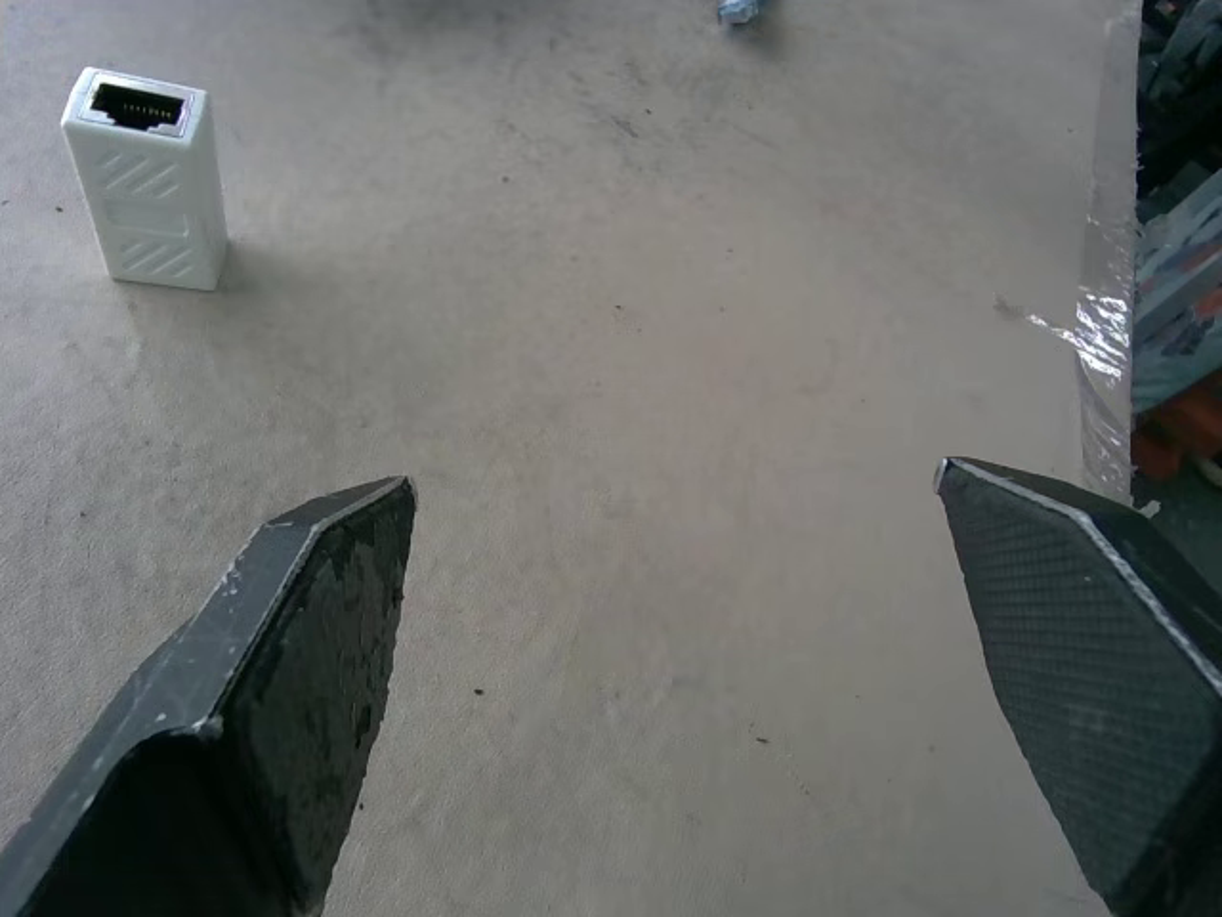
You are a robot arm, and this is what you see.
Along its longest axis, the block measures 4 cm.
